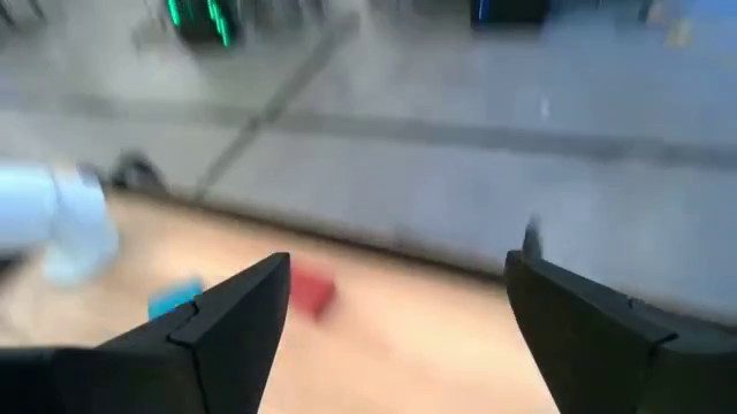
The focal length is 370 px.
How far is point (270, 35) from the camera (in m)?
3.253
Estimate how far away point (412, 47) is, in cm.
257.3
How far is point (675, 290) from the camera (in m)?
1.150
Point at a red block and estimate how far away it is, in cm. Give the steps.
Position in the image: (313, 286)
Edge pixels: (297, 310), (317, 272)
Span in pixels = sqrt((317 - 297)**2 + (310 - 272)**2) = 43 px
Real span ~ 4.4 cm
Distance = focal length * real span / span in pixels = 370 * 4.4 / 43 = 37.9 cm
